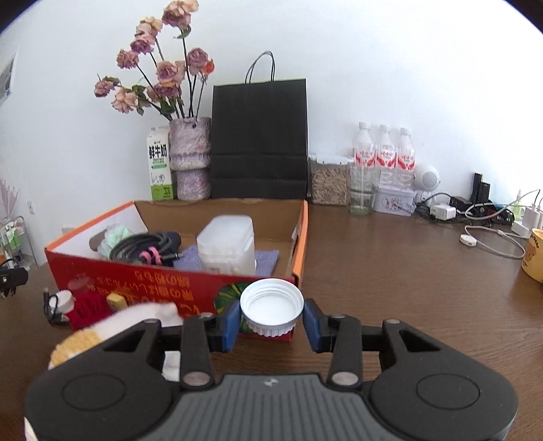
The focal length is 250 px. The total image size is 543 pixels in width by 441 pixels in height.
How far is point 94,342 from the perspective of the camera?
13.2 cm

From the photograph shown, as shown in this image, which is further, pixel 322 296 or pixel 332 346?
pixel 322 296

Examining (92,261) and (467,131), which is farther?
(467,131)

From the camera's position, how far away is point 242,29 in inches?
22.05

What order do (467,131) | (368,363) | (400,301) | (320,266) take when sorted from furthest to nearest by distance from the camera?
(467,131) → (320,266) → (400,301) → (368,363)

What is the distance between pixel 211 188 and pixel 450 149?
2.410 ft

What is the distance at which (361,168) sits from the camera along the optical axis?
58.3cm

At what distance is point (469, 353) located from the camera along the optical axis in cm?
17.7

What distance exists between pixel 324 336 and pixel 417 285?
266 mm

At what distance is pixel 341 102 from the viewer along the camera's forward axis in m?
0.617

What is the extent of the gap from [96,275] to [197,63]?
537mm

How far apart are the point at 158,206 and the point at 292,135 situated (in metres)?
0.357

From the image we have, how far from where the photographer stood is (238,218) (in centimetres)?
26.2

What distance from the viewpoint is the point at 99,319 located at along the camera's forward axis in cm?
20.3

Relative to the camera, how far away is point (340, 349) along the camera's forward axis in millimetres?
71

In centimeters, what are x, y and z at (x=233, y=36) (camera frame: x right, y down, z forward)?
(-11.8, -64.3, 57.4)

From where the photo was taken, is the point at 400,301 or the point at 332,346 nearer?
the point at 332,346

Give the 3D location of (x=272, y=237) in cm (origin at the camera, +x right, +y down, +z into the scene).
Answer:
(0.1, -1.2, 42.4)

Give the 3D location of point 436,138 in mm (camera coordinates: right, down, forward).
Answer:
(496, -322, 595)

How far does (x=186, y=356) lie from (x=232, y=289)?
0.438ft

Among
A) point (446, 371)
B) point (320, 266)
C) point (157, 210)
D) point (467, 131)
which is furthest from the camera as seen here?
point (467, 131)

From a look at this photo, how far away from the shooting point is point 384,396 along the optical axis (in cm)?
4.6

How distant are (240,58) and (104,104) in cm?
58.0
